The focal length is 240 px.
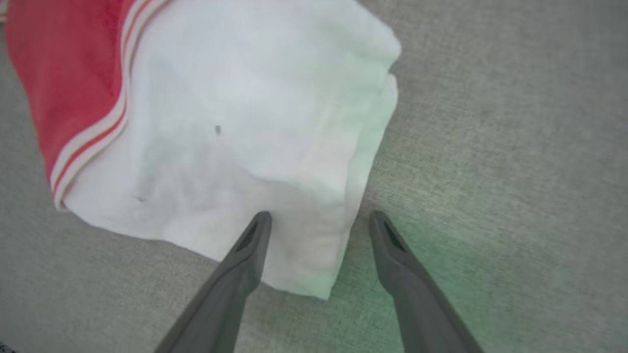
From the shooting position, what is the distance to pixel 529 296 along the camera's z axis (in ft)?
0.361

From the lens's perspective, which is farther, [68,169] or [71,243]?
[71,243]

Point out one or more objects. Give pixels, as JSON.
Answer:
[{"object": "white sleeve", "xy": [235, 123]}]

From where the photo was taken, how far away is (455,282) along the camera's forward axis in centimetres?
11.2

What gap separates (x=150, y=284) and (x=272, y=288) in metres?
0.063

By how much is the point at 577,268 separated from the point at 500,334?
0.160ft

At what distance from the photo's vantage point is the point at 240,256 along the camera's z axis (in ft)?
0.268

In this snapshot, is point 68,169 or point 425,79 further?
point 425,79

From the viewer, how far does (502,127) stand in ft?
0.388

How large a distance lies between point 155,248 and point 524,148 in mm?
189

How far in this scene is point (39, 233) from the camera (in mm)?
127

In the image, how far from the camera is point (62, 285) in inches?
4.92

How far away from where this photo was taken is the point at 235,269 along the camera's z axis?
3.07 inches

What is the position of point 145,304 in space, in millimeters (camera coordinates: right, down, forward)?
(-85, 65, 121)

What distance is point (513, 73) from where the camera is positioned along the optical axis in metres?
0.122

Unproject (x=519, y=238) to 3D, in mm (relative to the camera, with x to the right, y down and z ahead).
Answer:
(97, 29, 112)

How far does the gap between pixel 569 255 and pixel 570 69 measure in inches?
3.74
